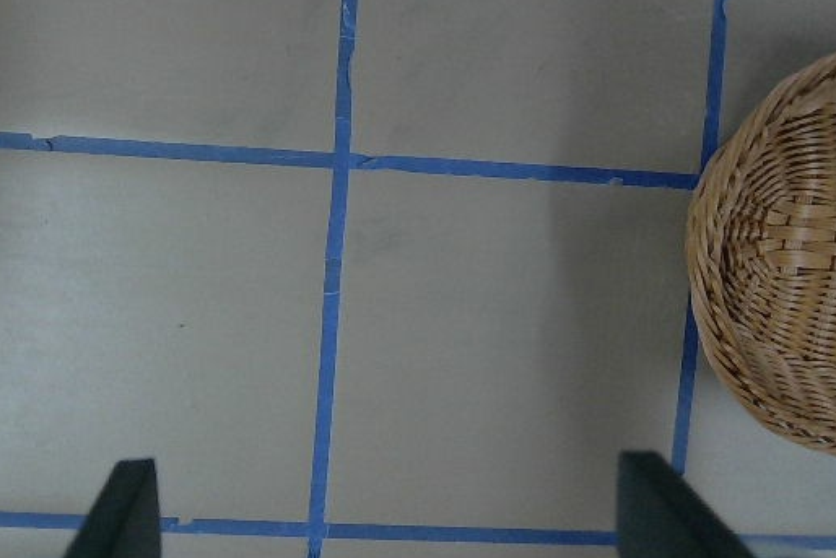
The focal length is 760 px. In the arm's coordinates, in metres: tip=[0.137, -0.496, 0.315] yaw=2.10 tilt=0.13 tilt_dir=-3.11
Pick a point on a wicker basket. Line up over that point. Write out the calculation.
Wicker basket: at (779, 251)
Going straight down, the gripper lands at: (318, 292)
Offset right in the image: about 0.293 m
Offset up in the image: about 0.018 m
Image right, in the arm's axes = (cos(yaw), sin(yaw)) = (cos(2.10), sin(2.10)) = (-0.505, 0.863)
Image up, in the arm's axes = (-sin(yaw), cos(yaw)) = (-0.863, -0.505)
Move = offset right * image right + offset up * image up = 0.293 * (-0.505, 0.863) + 0.018 * (-0.863, -0.505) = (-0.163, 0.244) m
Target = tip + move = (0.137, -0.496) + (-0.163, 0.244) = (-0.026, -0.252) m
Distance to move = sqrt((-0.163)^2 + 0.244^2) = 0.293 m
Lined up already (within 0.02 m)? 0.293 >= 0.02, so no
